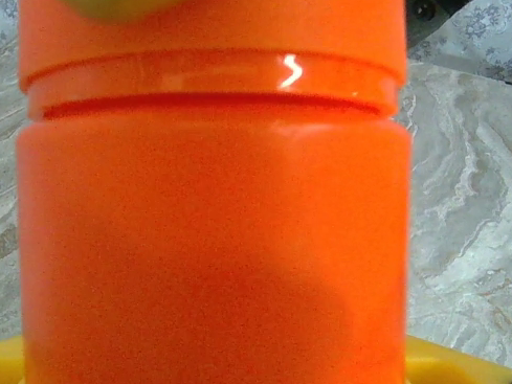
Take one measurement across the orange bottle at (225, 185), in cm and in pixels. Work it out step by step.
Physical span: about 5.2 cm
Edge pixels: (19, 185), (407, 185)
Span in the image = 407 - 19 = 388 px
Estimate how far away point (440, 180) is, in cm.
42.0
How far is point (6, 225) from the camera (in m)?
0.382
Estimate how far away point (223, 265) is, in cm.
4.5
